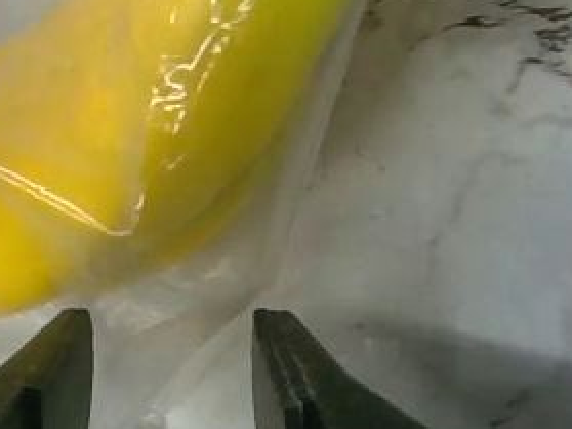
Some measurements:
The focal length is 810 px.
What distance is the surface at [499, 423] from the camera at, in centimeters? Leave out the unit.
14.4

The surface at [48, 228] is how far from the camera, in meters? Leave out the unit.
0.147

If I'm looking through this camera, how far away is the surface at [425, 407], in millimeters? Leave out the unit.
152

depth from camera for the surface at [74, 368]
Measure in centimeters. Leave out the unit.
11.9

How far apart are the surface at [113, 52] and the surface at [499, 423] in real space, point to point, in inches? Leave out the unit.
3.7

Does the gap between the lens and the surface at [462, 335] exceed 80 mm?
Yes

